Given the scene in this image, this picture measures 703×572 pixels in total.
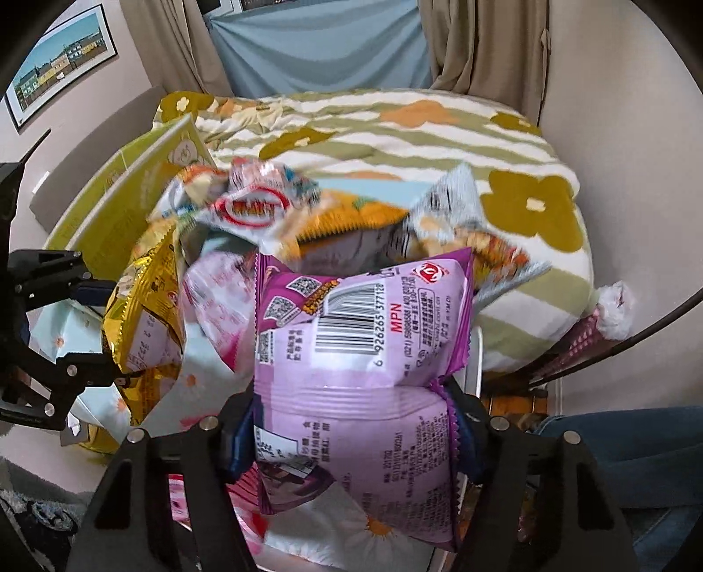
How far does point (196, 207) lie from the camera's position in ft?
0.85

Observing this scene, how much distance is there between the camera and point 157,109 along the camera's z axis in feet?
2.67

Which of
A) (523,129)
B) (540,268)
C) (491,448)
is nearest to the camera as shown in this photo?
(491,448)

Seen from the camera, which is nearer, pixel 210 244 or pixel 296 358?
pixel 296 358

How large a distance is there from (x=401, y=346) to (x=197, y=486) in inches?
2.54

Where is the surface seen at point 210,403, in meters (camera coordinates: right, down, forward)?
(-0.123, 0.090, 0.200)

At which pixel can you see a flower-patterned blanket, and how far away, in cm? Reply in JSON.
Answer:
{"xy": [395, 145], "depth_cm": 67.3}

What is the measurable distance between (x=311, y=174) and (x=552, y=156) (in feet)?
2.41

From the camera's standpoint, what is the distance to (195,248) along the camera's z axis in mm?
245

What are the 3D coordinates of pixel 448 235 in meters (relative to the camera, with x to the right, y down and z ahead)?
(0.061, -0.041, 0.161)

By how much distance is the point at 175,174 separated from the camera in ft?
0.94

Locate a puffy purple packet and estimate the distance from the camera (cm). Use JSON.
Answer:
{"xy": [360, 347], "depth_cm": 6.9}

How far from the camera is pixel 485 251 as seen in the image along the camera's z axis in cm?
14.9

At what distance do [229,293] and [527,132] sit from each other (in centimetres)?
102.1

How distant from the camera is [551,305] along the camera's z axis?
1.356 feet

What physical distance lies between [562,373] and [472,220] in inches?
24.05

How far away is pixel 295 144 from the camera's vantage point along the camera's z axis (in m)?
0.75

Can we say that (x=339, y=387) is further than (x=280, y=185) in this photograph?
No

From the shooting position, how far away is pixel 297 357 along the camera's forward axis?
0.234 feet
